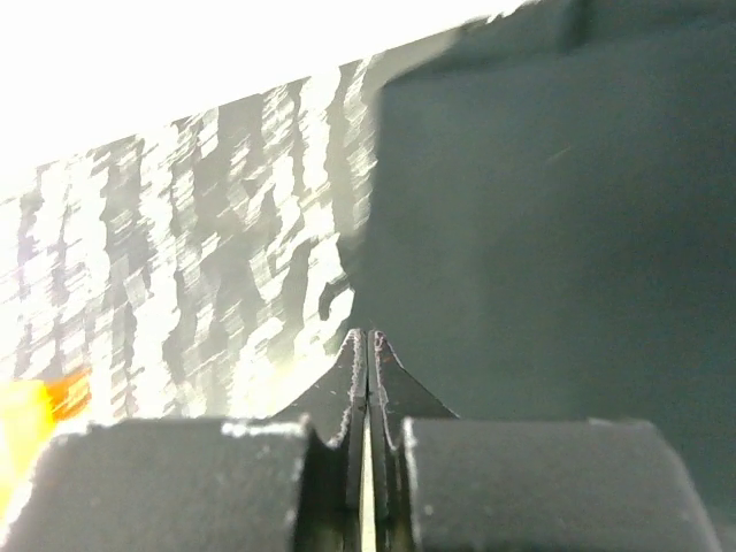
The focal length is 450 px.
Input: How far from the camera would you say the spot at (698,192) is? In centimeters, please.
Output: Maybe 19.8 cm.
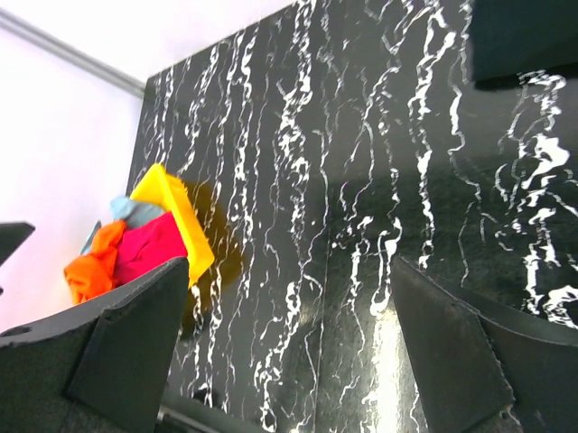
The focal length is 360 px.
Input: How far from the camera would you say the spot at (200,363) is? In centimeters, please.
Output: Maybe 58.6 cm.
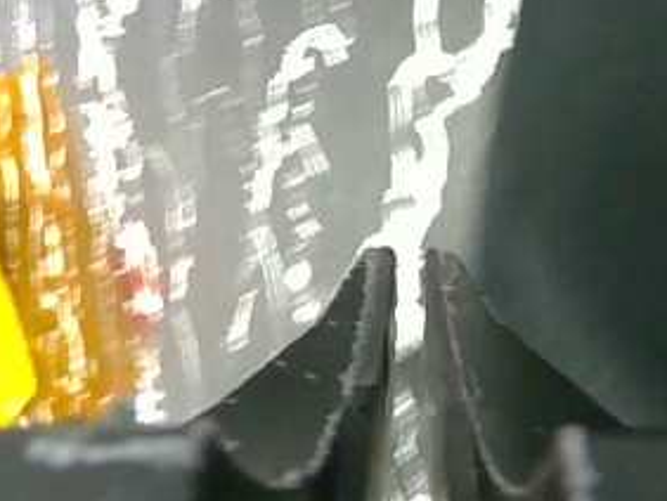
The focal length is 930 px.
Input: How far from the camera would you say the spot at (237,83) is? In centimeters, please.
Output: Maybe 31.2 cm.
